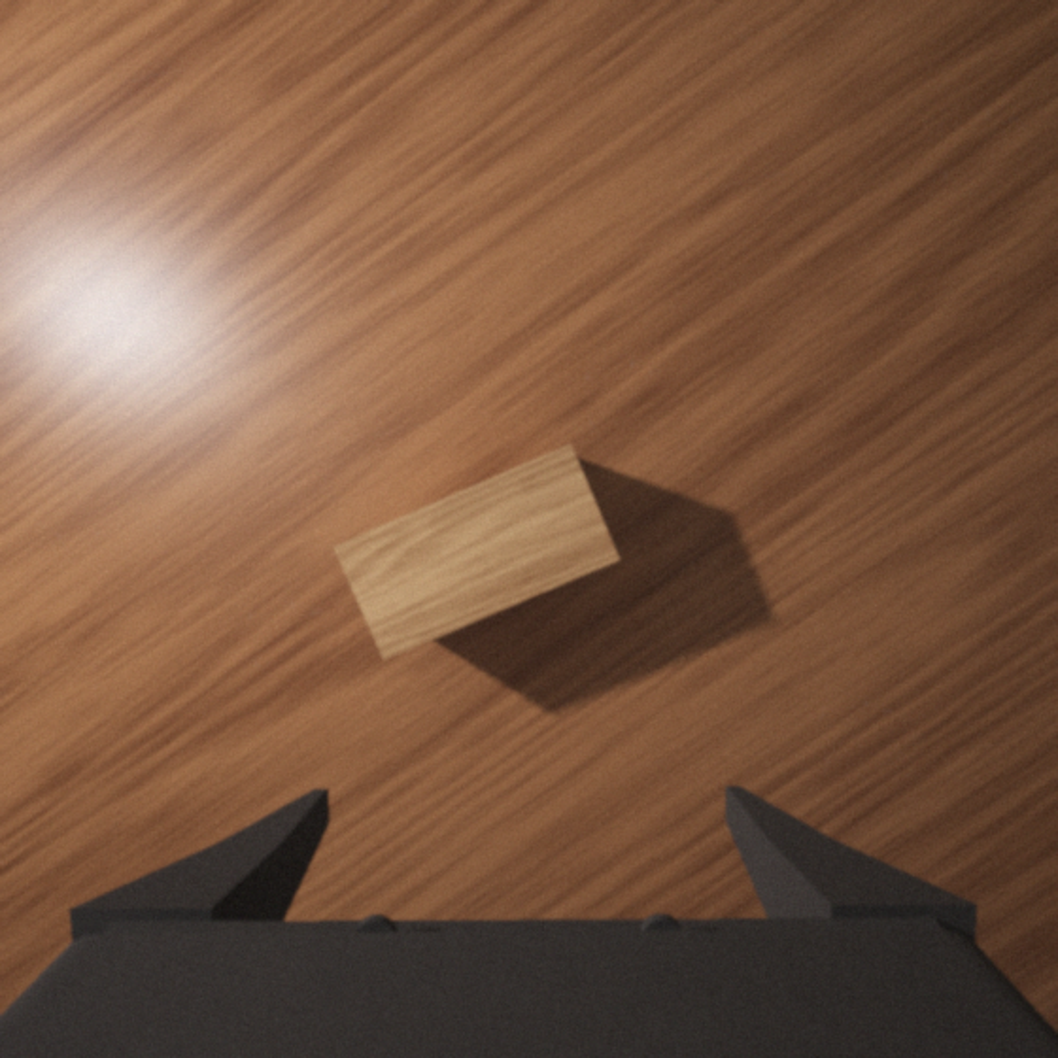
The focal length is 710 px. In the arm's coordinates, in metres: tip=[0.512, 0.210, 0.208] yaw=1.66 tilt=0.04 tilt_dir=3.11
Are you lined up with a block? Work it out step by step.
Block: pixel (477, 552)
Where the gripper would land: (531, 605)
Error right in the image: about -0.023 m
Error up in the image: about 0.035 m
Image right, in the arm's axes = (cos(yaw), sin(yaw)) = (cos(1.66), sin(1.66)) = (-0.089, 0.996)
Image up, in the arm's axes = (-sin(yaw), cos(yaw)) = (-0.996, -0.089)
Move = error right * image right + error up * image up = -0.023 * (-0.089, 0.996) + 0.035 * (-0.996, -0.089) = (-0.033, -0.026) m
Target = tip + move = (0.512, 0.210) + (-0.033, -0.026) = (0.479, 0.184) m
Length of the move = sqrt((-0.033)^2 + (-0.026)^2) = 0.042 m
Lined up (within 0.02 m)? 0.042 >= 0.02, so no
